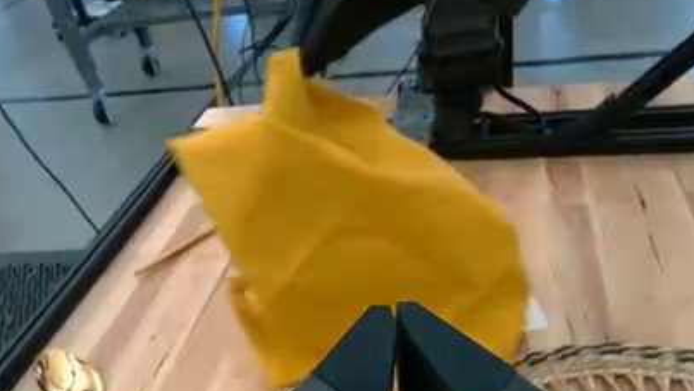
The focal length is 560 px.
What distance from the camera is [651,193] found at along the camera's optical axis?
1.793 ft

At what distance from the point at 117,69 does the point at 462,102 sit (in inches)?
128.75

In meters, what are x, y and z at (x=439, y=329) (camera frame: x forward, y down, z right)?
(0.089, 0.022, 0.015)

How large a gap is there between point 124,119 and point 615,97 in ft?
8.786

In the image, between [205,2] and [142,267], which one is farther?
[205,2]

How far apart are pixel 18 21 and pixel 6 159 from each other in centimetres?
275.6

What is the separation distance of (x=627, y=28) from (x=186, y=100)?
7.299 ft

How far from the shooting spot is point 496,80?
62.5 cm

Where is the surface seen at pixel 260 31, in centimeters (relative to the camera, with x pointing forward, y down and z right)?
(341.2, -97.5, -51.8)

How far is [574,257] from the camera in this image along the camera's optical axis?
1.615 feet

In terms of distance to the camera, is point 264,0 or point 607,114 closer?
point 607,114

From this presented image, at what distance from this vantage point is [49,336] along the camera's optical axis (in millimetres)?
517

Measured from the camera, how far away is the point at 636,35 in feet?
8.853

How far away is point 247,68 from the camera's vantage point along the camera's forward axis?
3.126 m

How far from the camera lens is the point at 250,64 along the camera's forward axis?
3.147 metres

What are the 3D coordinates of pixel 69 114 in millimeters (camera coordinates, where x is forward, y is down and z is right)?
(3035, -435, -1502)

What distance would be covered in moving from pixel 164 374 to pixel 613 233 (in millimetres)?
417

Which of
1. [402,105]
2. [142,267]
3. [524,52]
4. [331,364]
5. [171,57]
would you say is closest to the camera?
[331,364]

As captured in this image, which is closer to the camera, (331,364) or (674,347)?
(331,364)

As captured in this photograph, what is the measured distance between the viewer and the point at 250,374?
0.443 metres

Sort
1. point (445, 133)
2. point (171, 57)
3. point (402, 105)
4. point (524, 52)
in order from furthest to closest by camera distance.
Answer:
point (171, 57) → point (524, 52) → point (402, 105) → point (445, 133)

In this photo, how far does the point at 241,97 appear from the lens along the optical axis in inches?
111.97

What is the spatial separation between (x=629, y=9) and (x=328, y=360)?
3396mm
